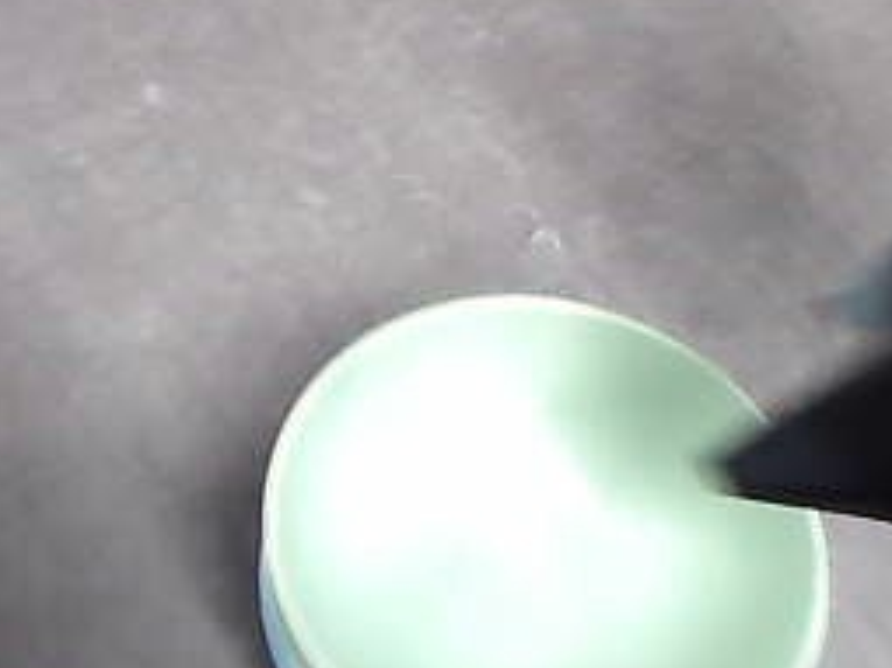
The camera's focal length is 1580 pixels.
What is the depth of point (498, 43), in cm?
55.9
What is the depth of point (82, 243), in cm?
48.7
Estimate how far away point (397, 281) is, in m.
0.506
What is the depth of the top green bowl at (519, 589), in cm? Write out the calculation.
True size ≈ 14.2 cm
Edge pixels: (264, 568), (823, 568)
Apparent size = 823 − 264 = 559 px
Distance = focal length × true size / apparent size = 1580 × 14.2 / 559 = 40.1 cm
